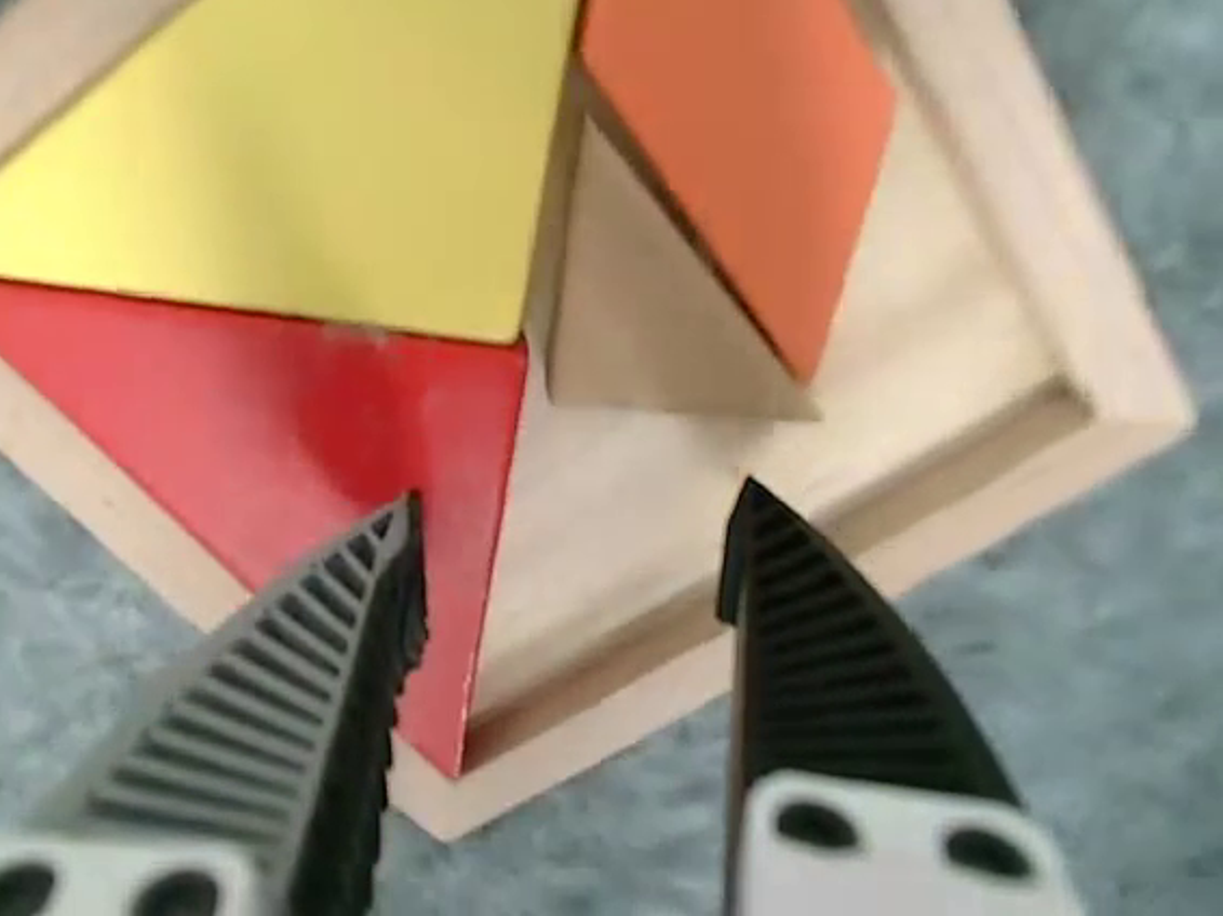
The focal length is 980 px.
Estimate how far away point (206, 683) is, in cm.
9.1
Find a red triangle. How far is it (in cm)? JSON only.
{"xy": [264, 428], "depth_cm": 11.8}
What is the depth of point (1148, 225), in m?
0.109
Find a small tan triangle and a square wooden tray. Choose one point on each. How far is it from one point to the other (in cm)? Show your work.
Small tan triangle: pixel (649, 333), depth ≈ 11.3 cm
Square wooden tray: pixel (999, 374), depth ≈ 11.5 cm
Offset across the image ≈ 4.1 cm
Depth offset = 11.5 - 11.3 = 0.2 cm
Total distance = √(offset across the image² + depth offset²) = √(4.1² + 0.2²) = 4.1 cm
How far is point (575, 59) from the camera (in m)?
0.099
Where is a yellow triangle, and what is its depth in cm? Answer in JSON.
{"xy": [323, 143], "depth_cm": 10.1}
